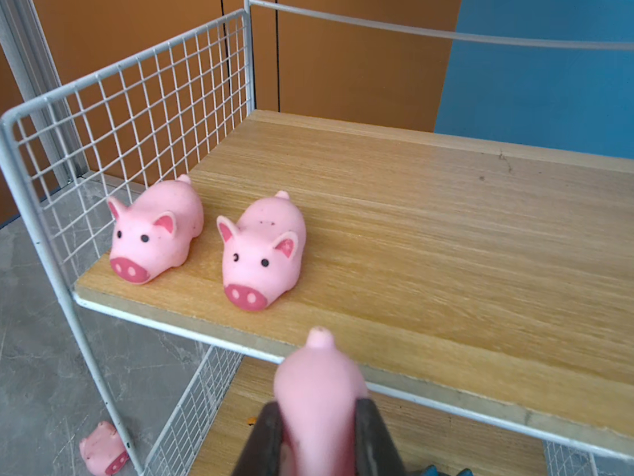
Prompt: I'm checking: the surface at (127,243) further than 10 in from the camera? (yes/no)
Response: no

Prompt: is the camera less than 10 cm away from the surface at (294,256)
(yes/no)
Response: no

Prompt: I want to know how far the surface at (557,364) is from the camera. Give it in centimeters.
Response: 14.0 cm

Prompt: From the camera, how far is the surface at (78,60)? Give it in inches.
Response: 22.4 in

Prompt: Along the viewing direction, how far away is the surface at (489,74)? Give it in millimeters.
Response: 393 mm

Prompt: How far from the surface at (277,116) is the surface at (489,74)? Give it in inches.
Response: 9.7 in

